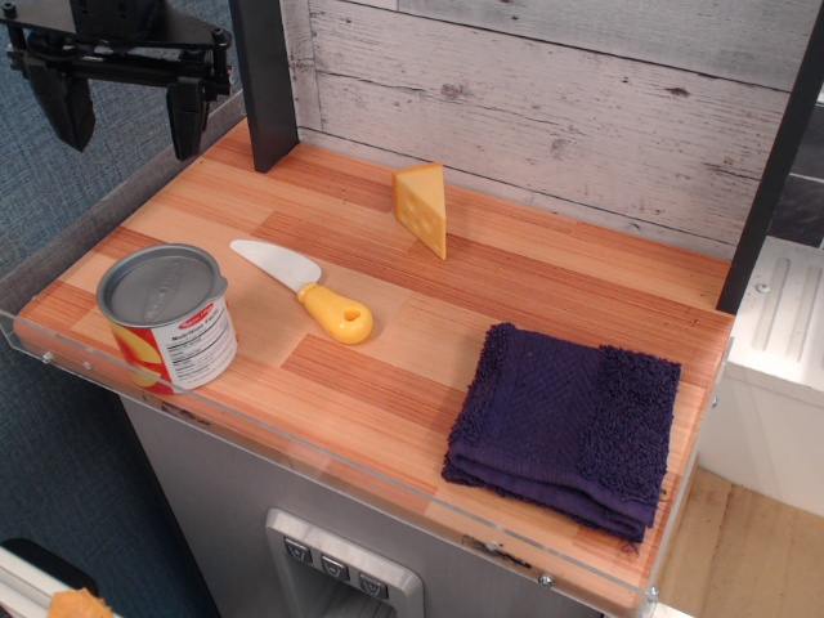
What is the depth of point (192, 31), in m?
0.352
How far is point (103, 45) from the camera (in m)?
0.341
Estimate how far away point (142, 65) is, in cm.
36.2
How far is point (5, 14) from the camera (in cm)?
34.4
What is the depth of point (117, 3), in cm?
32.8
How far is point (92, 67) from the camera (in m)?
0.360
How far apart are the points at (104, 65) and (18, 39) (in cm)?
3.8
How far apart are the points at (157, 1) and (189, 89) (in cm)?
4.6
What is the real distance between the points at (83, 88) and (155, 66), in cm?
4.9
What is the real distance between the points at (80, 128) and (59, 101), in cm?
2.4
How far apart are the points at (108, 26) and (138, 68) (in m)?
0.026
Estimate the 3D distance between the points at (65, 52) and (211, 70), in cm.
6.7
